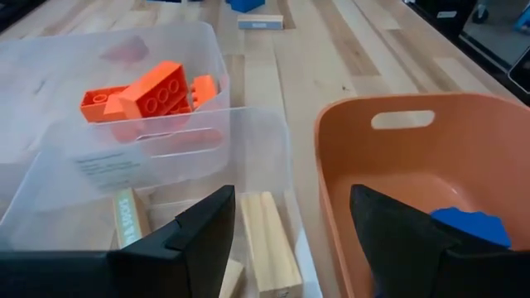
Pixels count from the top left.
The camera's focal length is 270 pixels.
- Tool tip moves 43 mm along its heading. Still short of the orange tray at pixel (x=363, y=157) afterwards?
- yes
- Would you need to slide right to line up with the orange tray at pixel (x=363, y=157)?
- yes
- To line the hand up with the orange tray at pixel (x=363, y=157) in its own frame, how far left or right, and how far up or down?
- right 65 mm, down 21 mm
